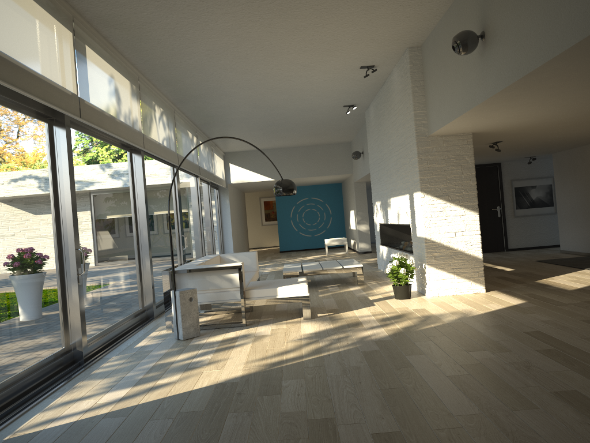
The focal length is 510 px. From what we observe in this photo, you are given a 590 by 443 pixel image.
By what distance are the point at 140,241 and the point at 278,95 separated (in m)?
3.30

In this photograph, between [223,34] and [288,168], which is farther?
[288,168]

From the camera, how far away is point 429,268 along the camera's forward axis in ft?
20.3

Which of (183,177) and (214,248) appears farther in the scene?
(214,248)

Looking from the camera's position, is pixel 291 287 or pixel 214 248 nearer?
pixel 291 287

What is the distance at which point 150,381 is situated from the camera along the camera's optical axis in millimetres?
3661

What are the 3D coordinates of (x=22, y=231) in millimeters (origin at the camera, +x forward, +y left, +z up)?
(3793, 2025, -119)

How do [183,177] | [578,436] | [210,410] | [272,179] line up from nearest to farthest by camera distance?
[578,436]
[210,410]
[183,177]
[272,179]

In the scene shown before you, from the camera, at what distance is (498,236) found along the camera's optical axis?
11244mm

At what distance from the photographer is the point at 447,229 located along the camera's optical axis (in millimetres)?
6205

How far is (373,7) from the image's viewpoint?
16.2ft

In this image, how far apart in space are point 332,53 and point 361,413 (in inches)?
181

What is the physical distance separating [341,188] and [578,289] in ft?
38.4

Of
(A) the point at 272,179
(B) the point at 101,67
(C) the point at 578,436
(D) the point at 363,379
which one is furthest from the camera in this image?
(A) the point at 272,179

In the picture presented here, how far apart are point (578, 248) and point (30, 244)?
9.11m

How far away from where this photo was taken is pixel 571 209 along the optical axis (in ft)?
31.3

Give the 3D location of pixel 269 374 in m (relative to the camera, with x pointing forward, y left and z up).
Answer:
(3.60, 0.18, -1.12)

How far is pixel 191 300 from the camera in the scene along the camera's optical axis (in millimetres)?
5036

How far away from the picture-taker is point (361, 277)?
776 cm

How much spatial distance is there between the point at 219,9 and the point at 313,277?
5645mm

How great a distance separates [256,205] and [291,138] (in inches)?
354

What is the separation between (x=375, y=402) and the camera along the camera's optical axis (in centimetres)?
290

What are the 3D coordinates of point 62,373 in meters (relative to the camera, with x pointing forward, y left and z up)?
(4.03, 1.84, -1.25)
